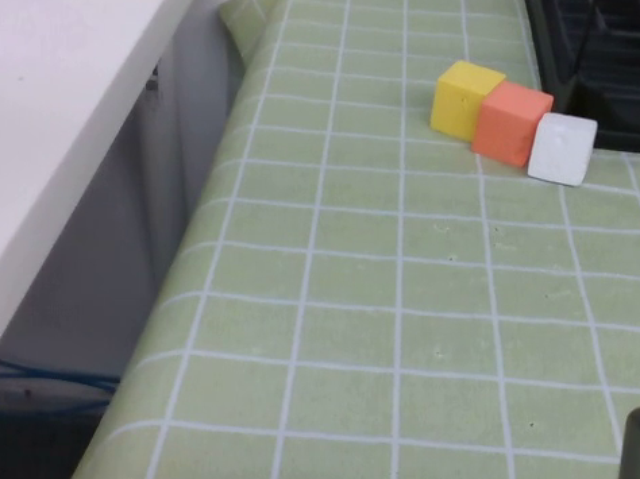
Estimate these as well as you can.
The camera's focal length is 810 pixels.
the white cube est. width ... 34 mm
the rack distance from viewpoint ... 586 mm
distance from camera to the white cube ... 486 mm
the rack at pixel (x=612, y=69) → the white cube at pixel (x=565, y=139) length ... 132 mm
